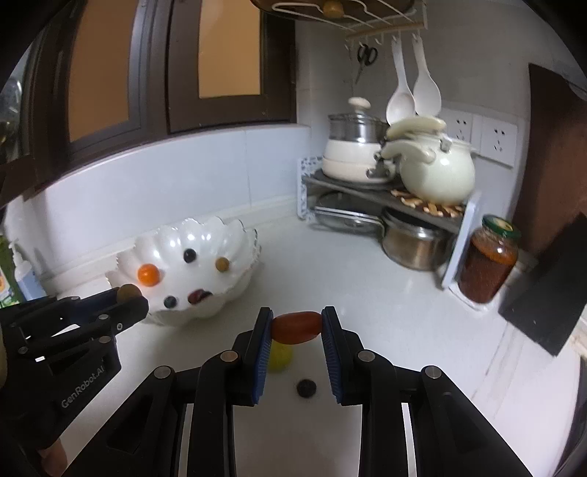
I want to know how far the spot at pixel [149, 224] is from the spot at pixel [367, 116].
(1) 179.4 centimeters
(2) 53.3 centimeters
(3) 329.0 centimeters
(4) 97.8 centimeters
(2)
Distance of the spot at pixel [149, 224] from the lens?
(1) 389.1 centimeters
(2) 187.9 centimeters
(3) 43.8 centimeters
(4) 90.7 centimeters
(3)
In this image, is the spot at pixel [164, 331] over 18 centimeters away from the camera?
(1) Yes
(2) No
(1)
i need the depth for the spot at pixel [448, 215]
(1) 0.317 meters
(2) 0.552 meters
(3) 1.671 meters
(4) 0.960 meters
(1)
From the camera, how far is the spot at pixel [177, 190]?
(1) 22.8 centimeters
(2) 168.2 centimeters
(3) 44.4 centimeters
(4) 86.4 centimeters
(3)
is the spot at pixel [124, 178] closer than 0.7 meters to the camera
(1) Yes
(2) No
(1)
